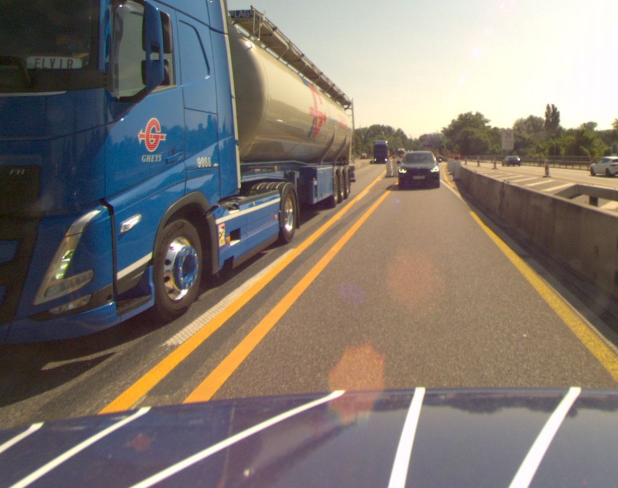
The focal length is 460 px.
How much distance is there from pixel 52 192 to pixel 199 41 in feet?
8.08

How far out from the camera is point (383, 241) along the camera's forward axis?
28.6 ft

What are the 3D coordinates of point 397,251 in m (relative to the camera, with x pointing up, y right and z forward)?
(-0.14, 1.55, 7.95)

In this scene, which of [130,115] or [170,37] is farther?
[170,37]

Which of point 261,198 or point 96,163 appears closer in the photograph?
point 96,163

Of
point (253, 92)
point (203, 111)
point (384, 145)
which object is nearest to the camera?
point (203, 111)

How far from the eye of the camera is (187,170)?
16.3 ft

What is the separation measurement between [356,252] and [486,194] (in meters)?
5.63

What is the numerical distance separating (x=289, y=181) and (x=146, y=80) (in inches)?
258

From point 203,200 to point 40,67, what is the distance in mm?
2041

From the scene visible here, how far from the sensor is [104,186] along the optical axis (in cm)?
387

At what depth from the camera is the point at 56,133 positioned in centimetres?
362

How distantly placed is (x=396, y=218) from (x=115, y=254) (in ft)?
28.4

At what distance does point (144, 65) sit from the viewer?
3.79 meters

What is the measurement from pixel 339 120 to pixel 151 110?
1092 centimetres

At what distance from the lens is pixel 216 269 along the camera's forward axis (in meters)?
5.69

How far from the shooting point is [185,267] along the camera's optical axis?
16.5 feet

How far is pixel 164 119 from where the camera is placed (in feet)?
14.7

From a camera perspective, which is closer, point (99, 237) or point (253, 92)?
point (99, 237)

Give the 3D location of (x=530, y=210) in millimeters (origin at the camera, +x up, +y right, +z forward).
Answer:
(483, 3692, 7110)

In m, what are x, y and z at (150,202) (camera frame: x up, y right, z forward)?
(0.39, -1.30, 4.40)

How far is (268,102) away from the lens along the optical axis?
287 inches

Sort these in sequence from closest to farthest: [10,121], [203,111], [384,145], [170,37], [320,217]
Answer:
[10,121] < [170,37] < [203,111] < [320,217] < [384,145]
